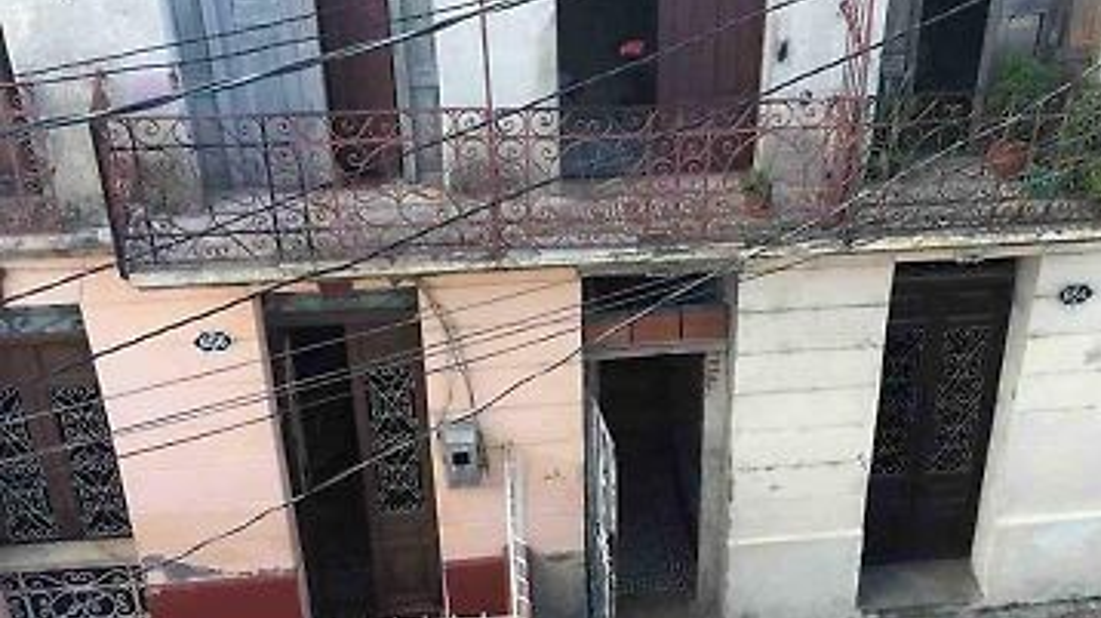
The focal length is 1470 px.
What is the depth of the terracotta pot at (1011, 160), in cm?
972.7
